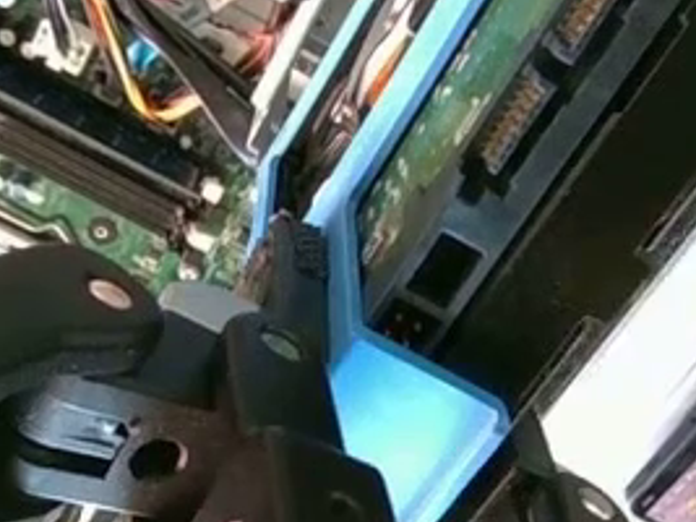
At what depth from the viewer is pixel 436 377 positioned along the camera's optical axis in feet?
0.408

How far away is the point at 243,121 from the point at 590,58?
223 mm

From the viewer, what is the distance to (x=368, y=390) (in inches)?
4.96

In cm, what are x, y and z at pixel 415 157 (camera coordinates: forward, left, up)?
(14.7, -0.9, 1.4)

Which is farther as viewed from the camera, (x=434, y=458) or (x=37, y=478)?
(x=434, y=458)

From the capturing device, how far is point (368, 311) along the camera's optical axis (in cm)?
13.6

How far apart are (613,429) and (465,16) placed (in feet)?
1.193

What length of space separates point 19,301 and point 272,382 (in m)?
0.027

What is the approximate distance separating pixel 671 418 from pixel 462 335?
0.370 m

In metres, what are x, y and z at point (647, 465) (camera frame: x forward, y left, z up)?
(0.480, -0.140, -0.096)

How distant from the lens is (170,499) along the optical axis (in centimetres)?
10.7

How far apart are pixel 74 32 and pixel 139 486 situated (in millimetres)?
275

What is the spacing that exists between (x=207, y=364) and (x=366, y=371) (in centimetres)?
2.2

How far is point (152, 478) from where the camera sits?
10.6cm

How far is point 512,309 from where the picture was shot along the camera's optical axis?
131 millimetres

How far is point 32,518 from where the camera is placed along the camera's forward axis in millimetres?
99

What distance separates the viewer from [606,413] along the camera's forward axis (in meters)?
0.472

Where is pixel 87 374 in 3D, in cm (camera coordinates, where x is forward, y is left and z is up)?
(10.1, 2.6, -1.1)

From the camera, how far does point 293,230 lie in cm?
15.9
